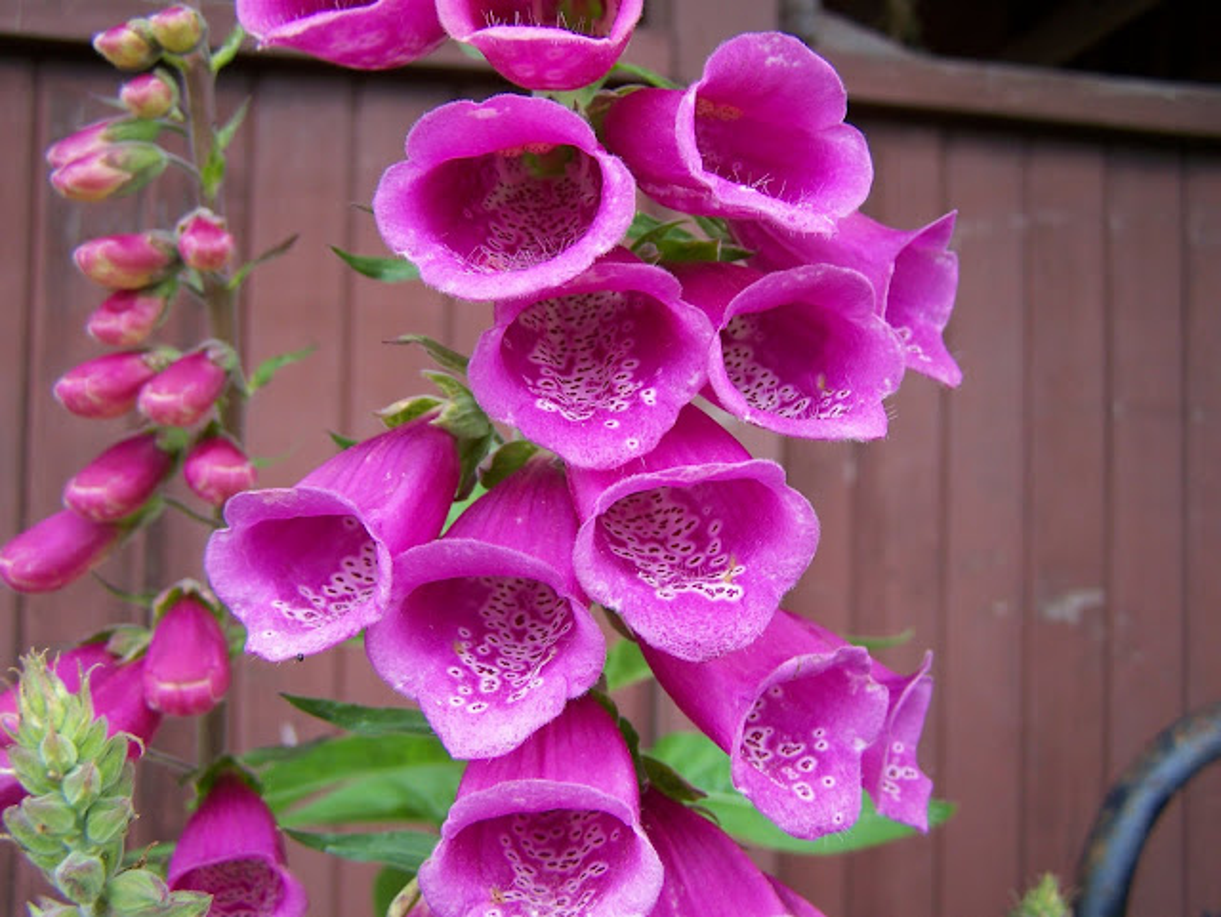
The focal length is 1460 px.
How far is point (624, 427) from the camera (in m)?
0.200
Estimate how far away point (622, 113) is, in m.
0.216
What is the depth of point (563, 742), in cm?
20.8
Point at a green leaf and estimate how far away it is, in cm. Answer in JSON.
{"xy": [758, 824], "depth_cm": 31.0}
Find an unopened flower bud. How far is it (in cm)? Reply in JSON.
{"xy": [187, 660], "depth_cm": 24.7}
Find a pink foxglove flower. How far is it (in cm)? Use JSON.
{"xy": [495, 620], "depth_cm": 21.5}
